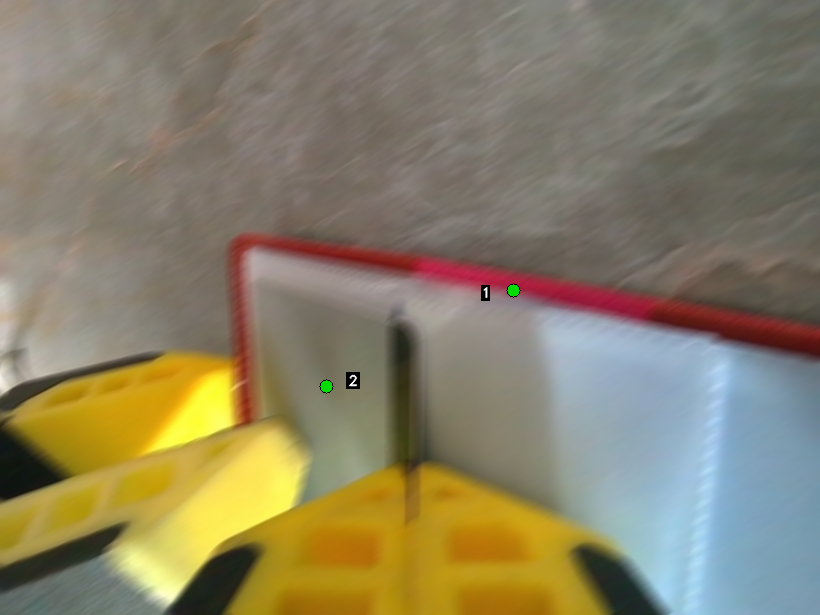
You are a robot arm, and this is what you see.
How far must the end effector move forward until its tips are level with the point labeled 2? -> 1.7 cm
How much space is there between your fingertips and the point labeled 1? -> 4.2 cm
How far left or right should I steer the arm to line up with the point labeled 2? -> 1.9 cm left
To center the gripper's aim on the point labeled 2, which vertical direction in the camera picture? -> up
